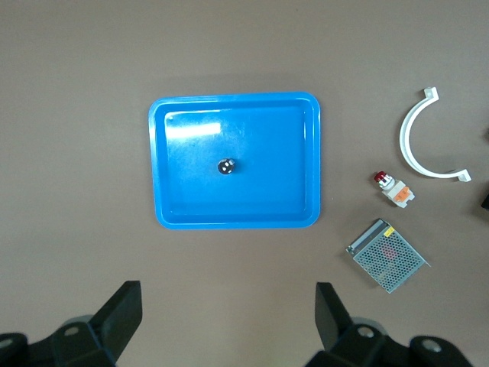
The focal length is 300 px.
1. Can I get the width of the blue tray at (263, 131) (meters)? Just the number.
0.33
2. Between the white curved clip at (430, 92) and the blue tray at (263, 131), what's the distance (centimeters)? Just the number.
33
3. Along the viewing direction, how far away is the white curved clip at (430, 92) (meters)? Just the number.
0.56
